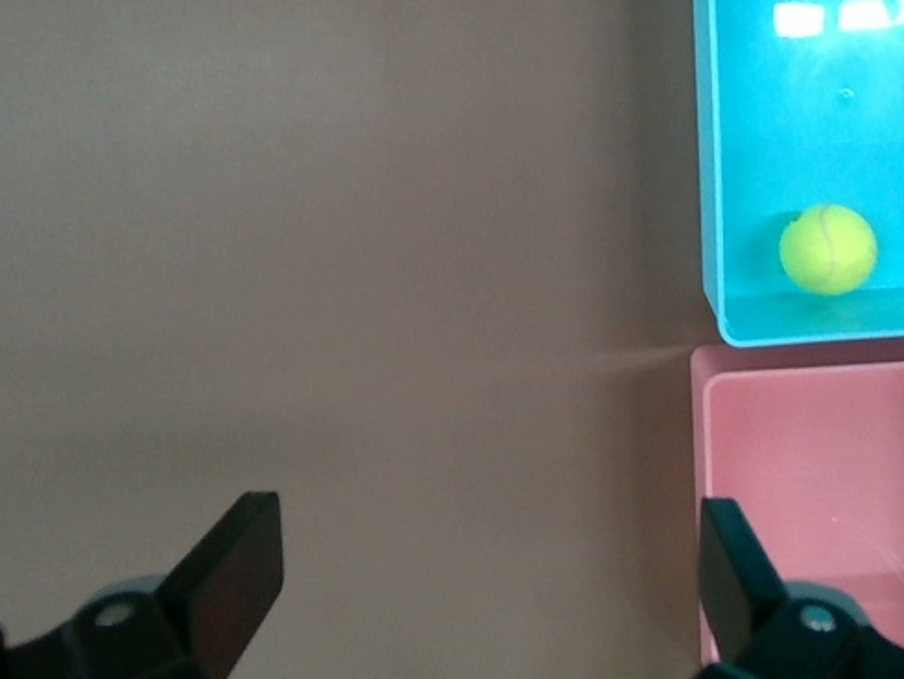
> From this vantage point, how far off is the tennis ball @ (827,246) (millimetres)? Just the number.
499
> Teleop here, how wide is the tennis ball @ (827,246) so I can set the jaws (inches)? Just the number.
2.5
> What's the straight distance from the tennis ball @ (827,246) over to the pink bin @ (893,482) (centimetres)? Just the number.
22.2
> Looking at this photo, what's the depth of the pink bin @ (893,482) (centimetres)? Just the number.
57.4
